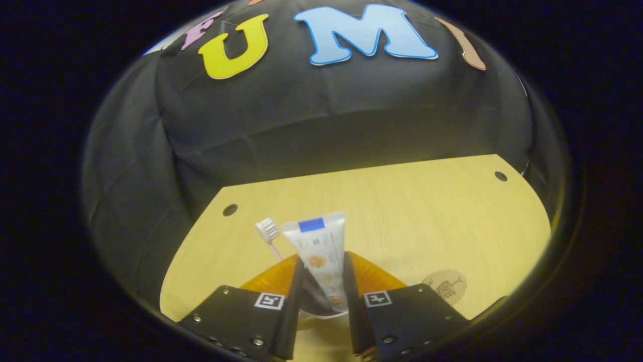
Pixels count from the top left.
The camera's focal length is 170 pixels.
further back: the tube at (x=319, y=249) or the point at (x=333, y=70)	point at (x=333, y=70)
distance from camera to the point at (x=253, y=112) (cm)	39.9
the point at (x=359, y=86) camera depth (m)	0.324
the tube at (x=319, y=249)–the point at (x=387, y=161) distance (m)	0.395
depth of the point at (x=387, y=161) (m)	0.432
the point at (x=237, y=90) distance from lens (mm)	350
